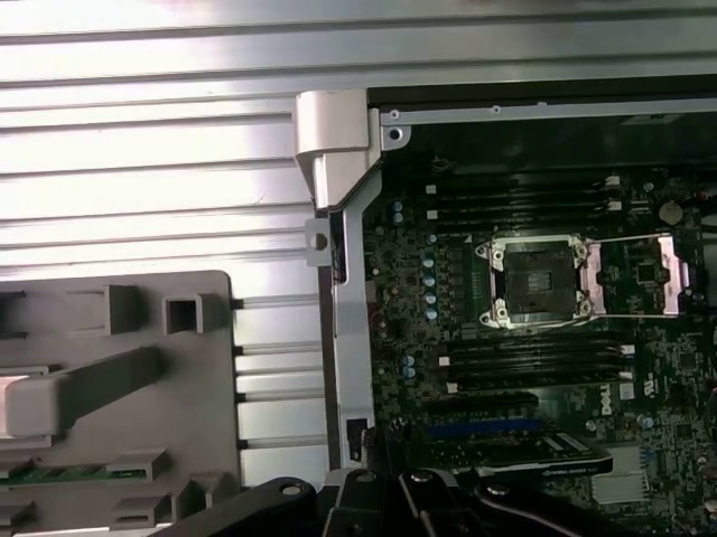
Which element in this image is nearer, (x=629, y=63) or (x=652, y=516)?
(x=652, y=516)

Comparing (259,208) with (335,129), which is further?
(259,208)

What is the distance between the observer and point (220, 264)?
0.379 metres

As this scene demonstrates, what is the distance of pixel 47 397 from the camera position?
23.0 centimetres

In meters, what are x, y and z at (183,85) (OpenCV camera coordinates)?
(-0.151, -0.164, 0.382)

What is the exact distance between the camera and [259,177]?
38.2cm

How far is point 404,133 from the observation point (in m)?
0.216

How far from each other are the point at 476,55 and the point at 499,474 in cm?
33.8

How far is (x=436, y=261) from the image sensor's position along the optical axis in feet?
1.188

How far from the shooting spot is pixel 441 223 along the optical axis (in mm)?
362

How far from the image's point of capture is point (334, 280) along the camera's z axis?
22.7 centimetres

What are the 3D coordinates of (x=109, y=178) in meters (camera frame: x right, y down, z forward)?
(-0.213, -0.083, 0.379)

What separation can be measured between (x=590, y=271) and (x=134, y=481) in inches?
15.72

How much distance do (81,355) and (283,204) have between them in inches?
8.34

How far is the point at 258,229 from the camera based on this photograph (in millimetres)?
381

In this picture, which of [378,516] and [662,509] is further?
[662,509]

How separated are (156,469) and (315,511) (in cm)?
30.7

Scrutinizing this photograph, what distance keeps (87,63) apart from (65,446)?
32.9 cm

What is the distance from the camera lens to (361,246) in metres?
0.226

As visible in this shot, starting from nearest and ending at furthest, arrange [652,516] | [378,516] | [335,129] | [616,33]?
[378,516] → [335,129] → [652,516] → [616,33]

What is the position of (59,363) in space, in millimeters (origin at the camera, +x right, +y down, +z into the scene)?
(-249, 74, 368)

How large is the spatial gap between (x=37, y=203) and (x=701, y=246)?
1.860ft

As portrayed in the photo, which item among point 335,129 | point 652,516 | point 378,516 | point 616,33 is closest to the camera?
point 378,516
